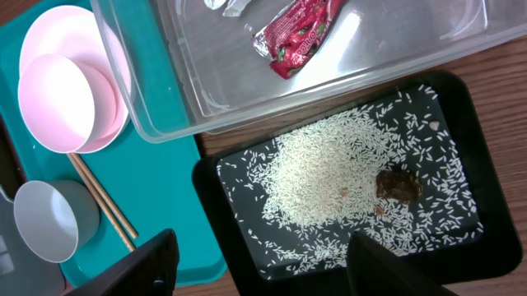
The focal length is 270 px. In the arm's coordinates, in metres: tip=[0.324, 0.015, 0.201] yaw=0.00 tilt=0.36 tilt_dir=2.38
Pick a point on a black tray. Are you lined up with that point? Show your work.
Black tray: pixel (482, 259)
Where the gripper would land: (312, 145)
Error right in the picture ~ 0.164 m
Error up in the picture ~ -0.098 m
Picture right, in the arm's axes = (cos(yaw), sin(yaw)) = (cos(0.00), sin(0.00)) = (1.000, 0.000)
Picture up, in the arm's axes = (-sin(yaw), cos(yaw)) = (0.000, 1.000)
Move = error right * picture right + error up * picture up = 0.164 * (1.000, 0.000) + (-0.098) * (0.000, 1.000) = (0.164, -0.098) m
Target = tip + move = (0.324, 0.015) + (0.164, -0.098) = (0.488, -0.083) m
Distance to move = sqrt(0.164**2 + (-0.098)**2) = 0.191 m
Lined up (within 0.02 m)? 0.191 >= 0.02, so no
